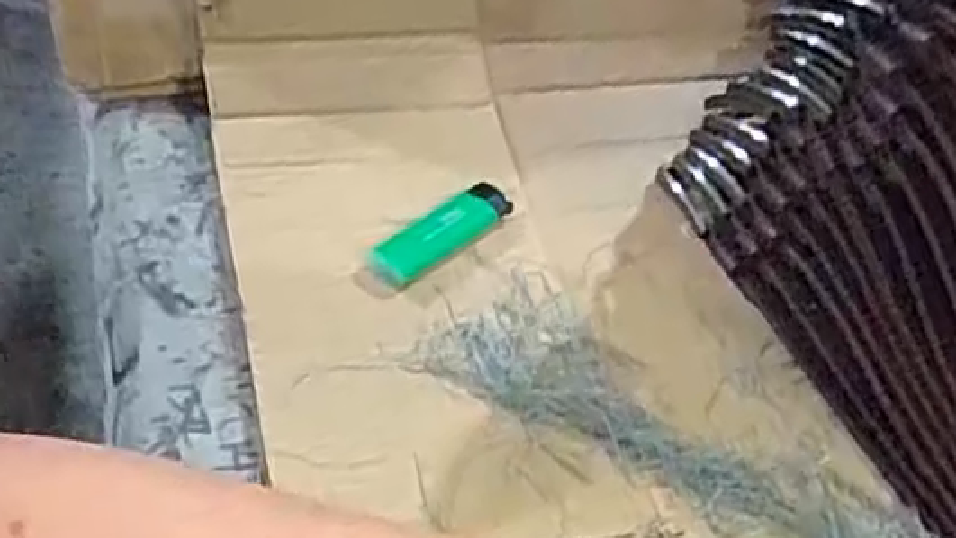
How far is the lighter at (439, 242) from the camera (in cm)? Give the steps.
Endpoints: (374, 277), (503, 191)
Physical span ≈ 7.3 cm
Apparent span = √((503 − 374)² + (277 − 191)²) = 155 px
Focal length ≈ 1080 px
Distance from the camera = focal length × physical span ÷ apparent span = 1080 × 7.3 ÷ 155 = 50.9 cm
